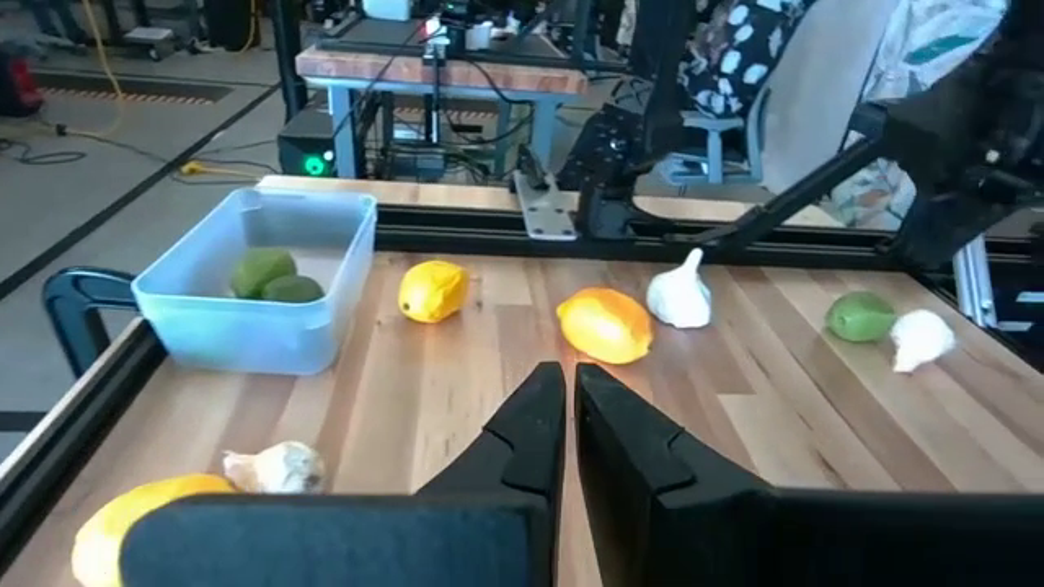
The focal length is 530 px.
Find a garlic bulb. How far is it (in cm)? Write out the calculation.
Position in the image: (922, 335)
Edge pixels: (904, 315), (929, 361)
Span in the image = √((929 - 904)² + (361 - 315)²) = 52 px
Real span ≈ 4.2 cm
Distance = focal length × real span / span in the image = 530 × 4.2 / 52 = 42.8 cm
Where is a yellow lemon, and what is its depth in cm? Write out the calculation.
Position in the image: (604, 320)
Edge pixels: (563, 303), (648, 345)
Span in the image = √((648 - 563)² + (345 - 303)²) = 95 px
Real span ≈ 7.4 cm
Distance = focal length × real span / span in the image = 530 × 7.4 / 95 = 41.3 cm
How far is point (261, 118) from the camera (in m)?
3.530
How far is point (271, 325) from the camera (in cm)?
34.7
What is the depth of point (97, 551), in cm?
22.8
